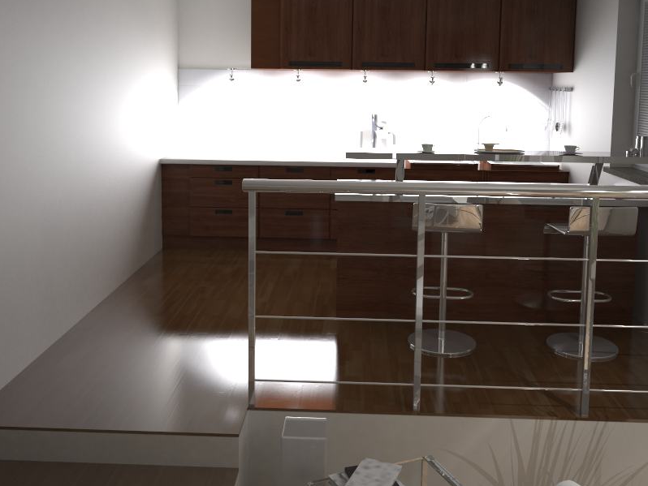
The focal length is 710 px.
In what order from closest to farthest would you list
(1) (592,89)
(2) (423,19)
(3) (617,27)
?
1. (3) (617,27)
2. (1) (592,89)
3. (2) (423,19)

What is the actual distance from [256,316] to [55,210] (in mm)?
1485

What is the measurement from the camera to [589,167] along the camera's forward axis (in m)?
5.49

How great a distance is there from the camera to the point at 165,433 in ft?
10.3

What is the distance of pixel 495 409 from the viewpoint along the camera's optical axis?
338 cm

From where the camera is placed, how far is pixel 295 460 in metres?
3.07

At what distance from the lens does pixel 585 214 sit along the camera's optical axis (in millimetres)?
3769

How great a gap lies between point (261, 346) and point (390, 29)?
3.05m

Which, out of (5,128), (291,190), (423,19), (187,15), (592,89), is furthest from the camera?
(187,15)

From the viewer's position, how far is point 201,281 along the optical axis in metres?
5.35

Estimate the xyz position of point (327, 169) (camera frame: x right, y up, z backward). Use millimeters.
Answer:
(32, 629, -6084)

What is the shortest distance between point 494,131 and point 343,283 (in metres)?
2.81

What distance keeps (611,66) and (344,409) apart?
3225 mm

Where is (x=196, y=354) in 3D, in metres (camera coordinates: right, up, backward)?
(-0.69, -0.60, -3.97)

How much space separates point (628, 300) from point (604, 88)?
161 centimetres

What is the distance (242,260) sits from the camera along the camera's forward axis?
19.6 ft

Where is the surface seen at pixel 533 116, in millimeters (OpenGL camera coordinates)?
(1946, 1176, -6525)

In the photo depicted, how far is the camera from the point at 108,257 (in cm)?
493

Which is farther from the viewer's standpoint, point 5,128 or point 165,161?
point 165,161

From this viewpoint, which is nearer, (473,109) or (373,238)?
(373,238)

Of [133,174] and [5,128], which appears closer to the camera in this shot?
[5,128]

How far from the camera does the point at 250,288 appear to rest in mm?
3260

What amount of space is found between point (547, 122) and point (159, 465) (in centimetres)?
474
